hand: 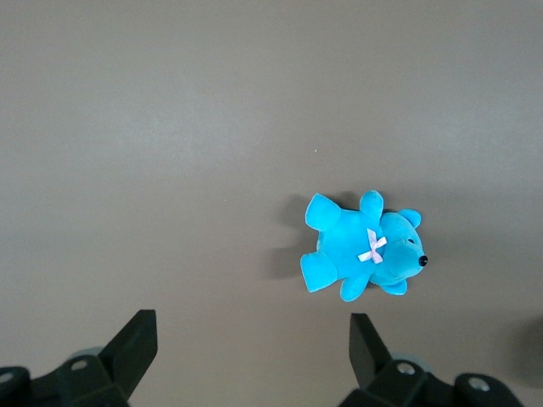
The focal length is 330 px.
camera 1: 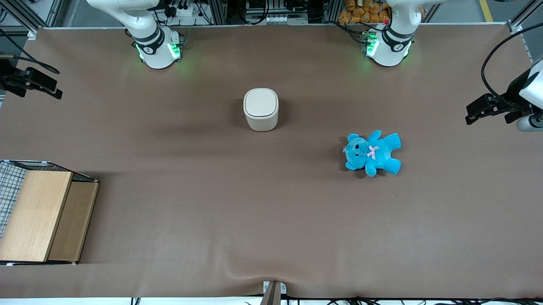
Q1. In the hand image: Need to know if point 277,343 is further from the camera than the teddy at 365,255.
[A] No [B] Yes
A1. B

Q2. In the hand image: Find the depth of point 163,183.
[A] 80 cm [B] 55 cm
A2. B

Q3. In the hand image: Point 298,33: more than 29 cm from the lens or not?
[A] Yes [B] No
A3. A

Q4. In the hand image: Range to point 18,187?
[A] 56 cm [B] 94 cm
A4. A

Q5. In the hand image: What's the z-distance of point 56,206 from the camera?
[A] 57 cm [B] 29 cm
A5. A

